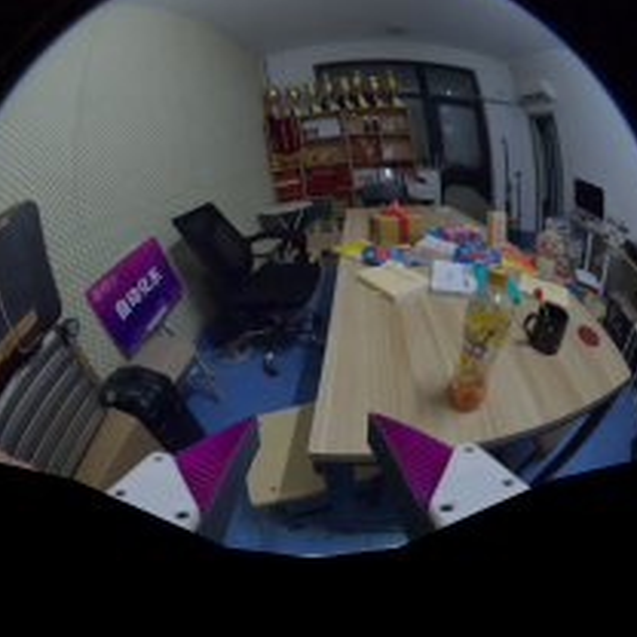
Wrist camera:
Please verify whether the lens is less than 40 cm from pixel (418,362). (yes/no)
No
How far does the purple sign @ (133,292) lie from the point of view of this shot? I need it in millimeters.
About 1115 mm
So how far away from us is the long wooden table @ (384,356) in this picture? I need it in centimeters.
About 50.4 cm
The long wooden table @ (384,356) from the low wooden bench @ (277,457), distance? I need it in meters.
About 0.404 m
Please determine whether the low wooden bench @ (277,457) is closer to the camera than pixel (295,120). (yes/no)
Yes
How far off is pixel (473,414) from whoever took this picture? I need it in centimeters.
About 35.4 cm
